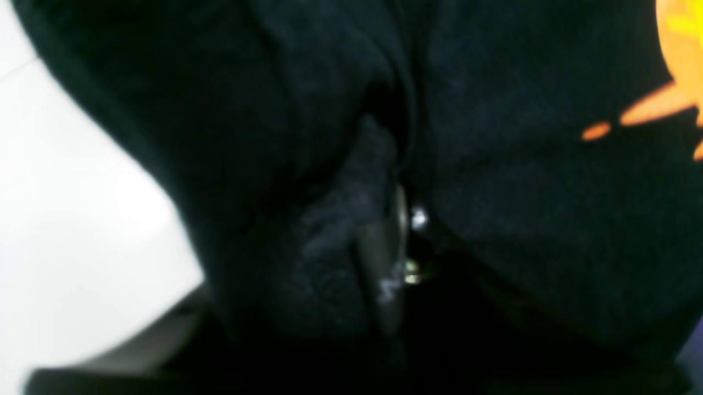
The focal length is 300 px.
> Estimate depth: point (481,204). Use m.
It's 0.12m away.
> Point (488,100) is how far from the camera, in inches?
Estimated at 5in.
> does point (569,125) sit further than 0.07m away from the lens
yep
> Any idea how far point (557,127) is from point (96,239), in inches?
Looks like 9in.
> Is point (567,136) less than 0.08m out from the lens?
nope
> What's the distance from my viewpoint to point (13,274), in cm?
Approximately 15cm.
